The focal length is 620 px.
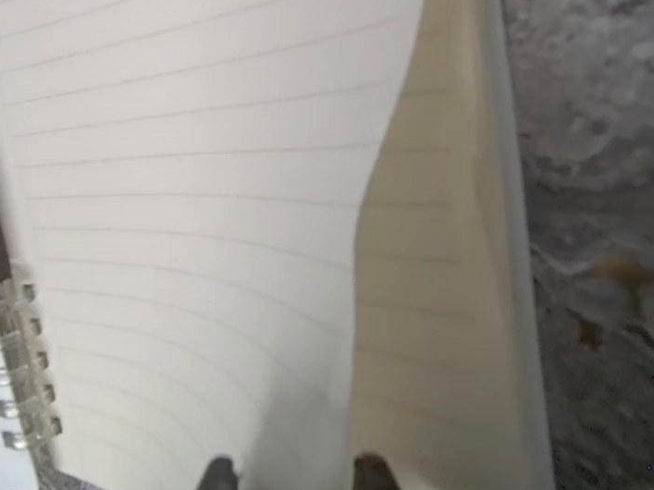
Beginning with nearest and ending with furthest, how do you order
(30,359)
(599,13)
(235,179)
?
(599,13) < (235,179) < (30,359)

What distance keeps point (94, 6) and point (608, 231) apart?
0.10 meters

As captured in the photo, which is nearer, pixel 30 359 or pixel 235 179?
pixel 235 179

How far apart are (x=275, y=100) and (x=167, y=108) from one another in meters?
0.03

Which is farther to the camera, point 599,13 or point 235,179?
point 235,179

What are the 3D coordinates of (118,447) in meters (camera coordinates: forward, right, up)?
(0.168, -0.054, -0.047)

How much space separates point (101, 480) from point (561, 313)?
13.8 centimetres

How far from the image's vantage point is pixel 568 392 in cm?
9.6

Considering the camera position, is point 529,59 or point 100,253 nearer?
point 529,59

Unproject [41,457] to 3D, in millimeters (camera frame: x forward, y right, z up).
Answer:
(192, -85, -57)

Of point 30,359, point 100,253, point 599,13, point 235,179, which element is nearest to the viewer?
point 599,13

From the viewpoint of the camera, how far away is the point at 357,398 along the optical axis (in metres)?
0.12

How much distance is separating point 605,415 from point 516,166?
3.5 cm

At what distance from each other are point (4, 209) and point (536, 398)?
0.466 ft

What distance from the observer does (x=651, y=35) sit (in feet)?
0.25

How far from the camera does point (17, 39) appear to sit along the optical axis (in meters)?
0.14

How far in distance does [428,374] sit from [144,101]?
7.1cm

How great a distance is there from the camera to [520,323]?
9.7cm

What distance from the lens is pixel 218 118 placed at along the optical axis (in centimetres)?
10.9

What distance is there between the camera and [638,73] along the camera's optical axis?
0.255 ft

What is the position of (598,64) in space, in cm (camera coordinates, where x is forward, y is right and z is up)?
(8.0, 3.5, 2.2)

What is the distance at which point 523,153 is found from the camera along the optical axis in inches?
3.51

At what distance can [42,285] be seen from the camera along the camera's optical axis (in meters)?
0.17
